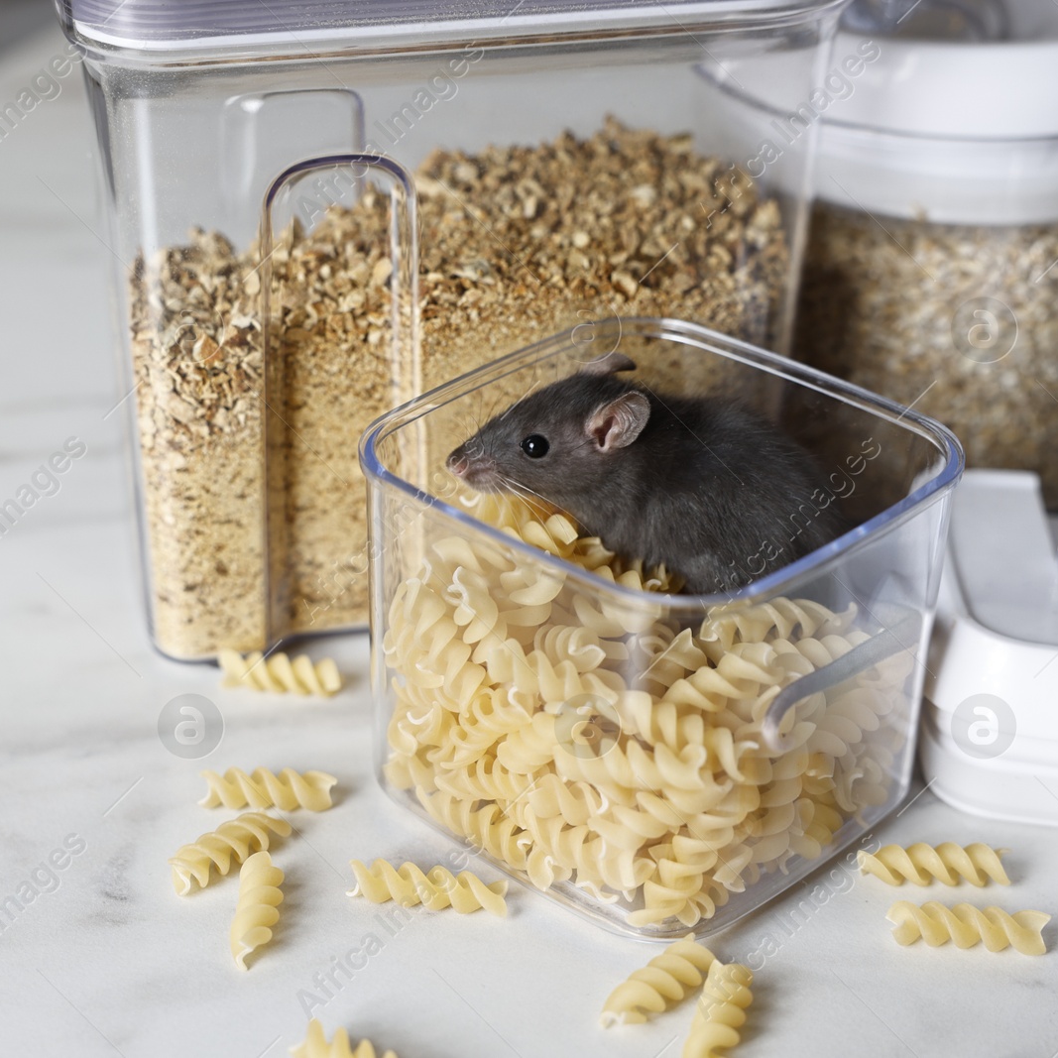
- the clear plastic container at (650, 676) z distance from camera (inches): 19.6
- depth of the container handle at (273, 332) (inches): 23.0
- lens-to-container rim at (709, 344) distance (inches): 23.2
